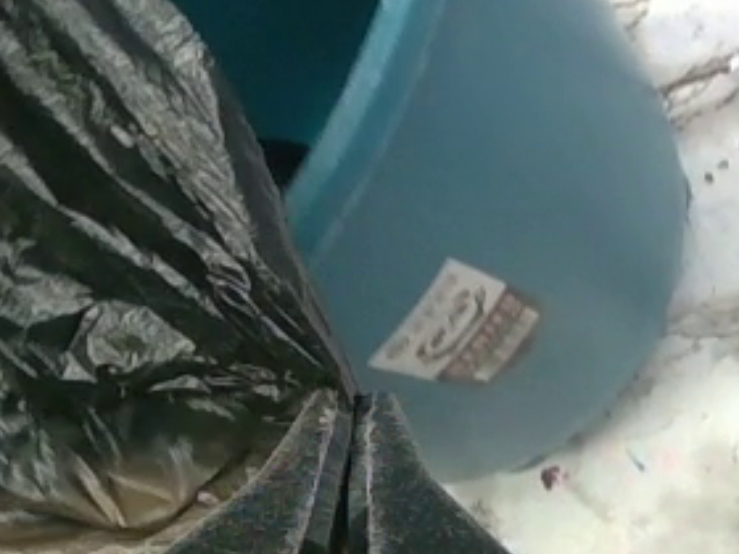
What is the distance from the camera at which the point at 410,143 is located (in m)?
0.19

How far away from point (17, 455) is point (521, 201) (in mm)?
121

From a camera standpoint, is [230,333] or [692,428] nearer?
[230,333]

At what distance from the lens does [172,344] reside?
0.591 ft

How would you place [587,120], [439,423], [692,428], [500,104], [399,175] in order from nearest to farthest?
[399,175] → [500,104] → [587,120] → [439,423] → [692,428]

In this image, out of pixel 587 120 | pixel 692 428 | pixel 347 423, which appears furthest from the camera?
pixel 692 428

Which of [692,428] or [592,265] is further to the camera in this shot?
[692,428]

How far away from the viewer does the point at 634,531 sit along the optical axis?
398 millimetres

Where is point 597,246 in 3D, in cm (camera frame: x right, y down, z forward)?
(6.5, -0.9, 29.1)

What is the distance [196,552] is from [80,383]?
10.7 cm

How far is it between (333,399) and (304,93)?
34.7cm

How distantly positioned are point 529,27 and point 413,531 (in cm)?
15.3

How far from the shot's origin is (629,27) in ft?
1.48

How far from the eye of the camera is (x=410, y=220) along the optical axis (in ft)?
0.66

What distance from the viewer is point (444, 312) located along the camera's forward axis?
0.775 ft

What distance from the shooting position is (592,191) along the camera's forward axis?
10.81 inches

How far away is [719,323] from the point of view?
400mm

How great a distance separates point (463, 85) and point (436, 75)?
0.037 feet

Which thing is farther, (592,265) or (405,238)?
(592,265)

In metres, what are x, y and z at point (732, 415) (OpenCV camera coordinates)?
(0.138, 0.053, 0.389)

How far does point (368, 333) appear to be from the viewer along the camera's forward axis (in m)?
0.22

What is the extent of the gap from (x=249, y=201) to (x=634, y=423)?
28.6 cm

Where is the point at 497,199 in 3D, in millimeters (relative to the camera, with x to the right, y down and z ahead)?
(28, -17, 229)
